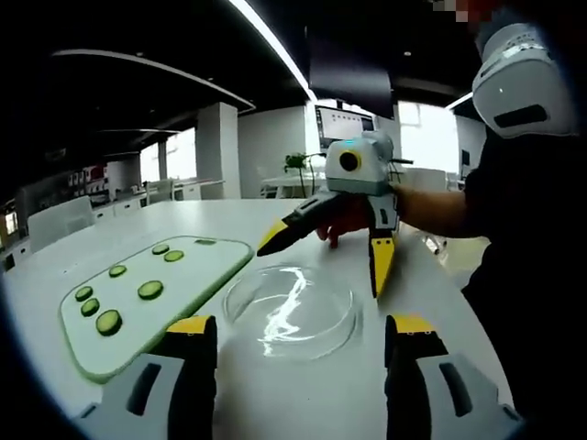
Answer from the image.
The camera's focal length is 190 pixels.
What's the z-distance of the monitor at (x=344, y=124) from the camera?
The camera is 33.2 inches from the monitor at (x=344, y=124).
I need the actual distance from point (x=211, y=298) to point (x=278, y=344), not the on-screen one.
Best guess: 3.5 inches.
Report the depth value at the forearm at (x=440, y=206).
10.6 inches from the camera.
